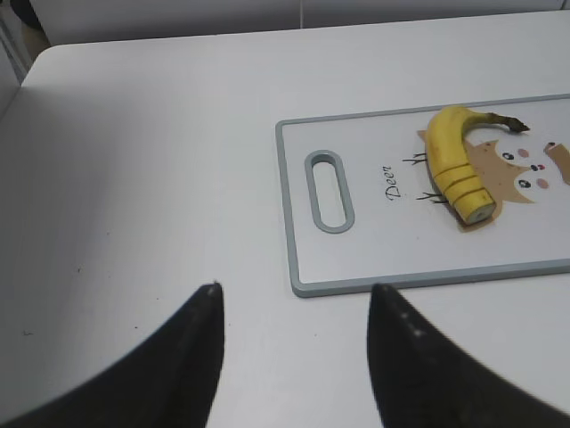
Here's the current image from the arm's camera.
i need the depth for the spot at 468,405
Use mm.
67 mm.

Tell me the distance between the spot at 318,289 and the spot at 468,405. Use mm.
311 mm.

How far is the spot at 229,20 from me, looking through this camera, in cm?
68.2 cm.

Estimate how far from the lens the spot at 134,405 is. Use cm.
6.5 cm.

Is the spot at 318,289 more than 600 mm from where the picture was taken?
No.

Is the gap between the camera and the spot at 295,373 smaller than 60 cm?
Yes.

